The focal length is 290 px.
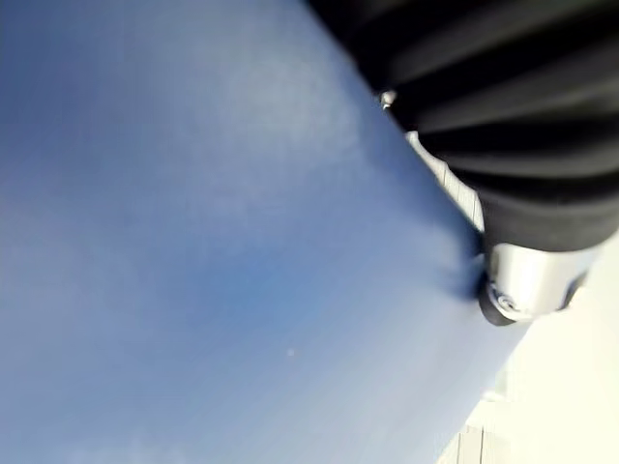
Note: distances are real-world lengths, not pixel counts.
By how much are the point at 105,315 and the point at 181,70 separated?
3.6cm

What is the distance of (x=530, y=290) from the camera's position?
0.287 feet

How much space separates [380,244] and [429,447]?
12.4cm

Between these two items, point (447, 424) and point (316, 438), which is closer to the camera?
point (316, 438)

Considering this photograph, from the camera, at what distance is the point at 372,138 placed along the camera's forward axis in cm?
5.9

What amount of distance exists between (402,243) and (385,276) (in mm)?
12

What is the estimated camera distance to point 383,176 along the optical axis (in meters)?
0.07

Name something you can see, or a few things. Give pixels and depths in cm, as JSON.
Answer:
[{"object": "blue cover", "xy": [194, 243], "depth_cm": 4.7}]

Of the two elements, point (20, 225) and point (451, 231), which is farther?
point (451, 231)

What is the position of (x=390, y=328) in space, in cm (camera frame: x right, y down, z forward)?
(2.1, 2.6, 8.7)

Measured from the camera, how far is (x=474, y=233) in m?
0.11

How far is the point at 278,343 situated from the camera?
6.1cm

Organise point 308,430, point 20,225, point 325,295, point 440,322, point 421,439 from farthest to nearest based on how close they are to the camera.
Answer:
point 421,439
point 440,322
point 308,430
point 325,295
point 20,225

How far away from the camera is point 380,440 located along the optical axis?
0.382 feet

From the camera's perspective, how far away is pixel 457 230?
102 millimetres

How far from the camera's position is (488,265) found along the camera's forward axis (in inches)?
4.00

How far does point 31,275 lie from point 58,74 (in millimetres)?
25

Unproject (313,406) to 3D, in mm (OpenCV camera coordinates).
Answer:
(-1, 46, 82)
